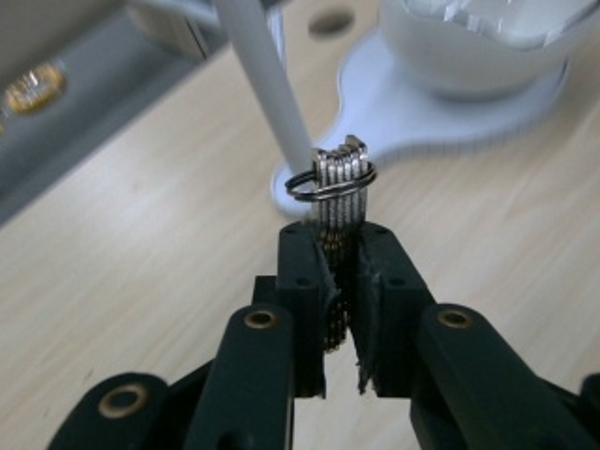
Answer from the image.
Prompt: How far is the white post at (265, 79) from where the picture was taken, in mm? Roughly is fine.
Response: Estimated at 206 millimeters.

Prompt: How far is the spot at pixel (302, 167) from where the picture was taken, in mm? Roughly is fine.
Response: Estimated at 264 millimeters.

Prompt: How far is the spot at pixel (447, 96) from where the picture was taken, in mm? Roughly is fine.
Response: Estimated at 293 millimeters.

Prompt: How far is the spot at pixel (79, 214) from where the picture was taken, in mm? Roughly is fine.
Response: Estimated at 362 millimeters.

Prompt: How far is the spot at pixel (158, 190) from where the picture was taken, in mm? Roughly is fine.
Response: Estimated at 349 millimeters.

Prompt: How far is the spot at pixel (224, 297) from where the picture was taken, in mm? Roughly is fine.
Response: Estimated at 271 millimeters.

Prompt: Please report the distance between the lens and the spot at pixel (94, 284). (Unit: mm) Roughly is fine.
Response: Around 311 millimeters.

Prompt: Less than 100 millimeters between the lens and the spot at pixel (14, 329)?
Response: no

